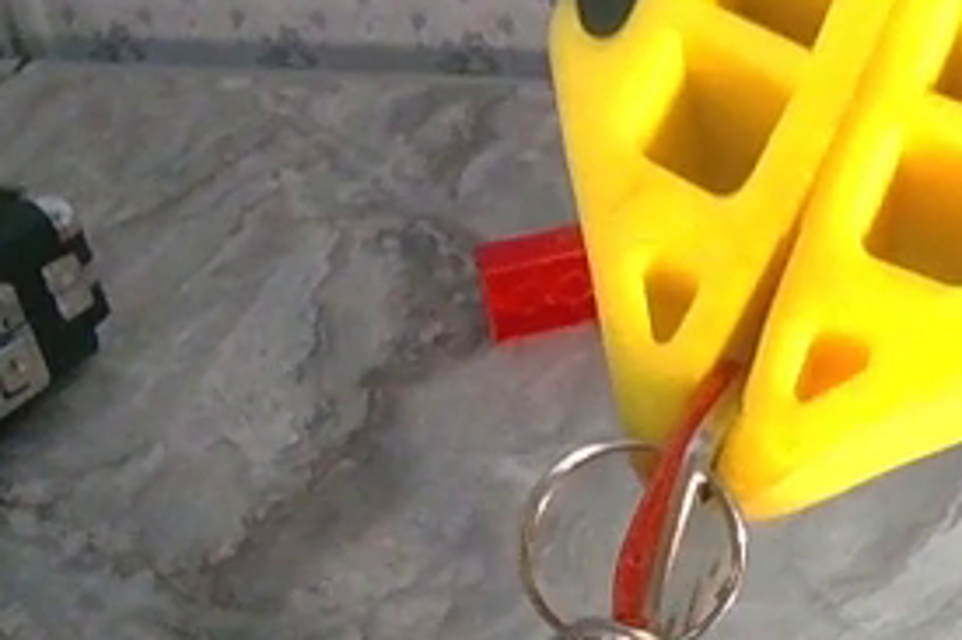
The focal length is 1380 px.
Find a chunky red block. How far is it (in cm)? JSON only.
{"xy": [536, 285], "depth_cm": 49.1}
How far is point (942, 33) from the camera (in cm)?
10.4
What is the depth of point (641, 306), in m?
0.109
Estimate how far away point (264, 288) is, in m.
0.541
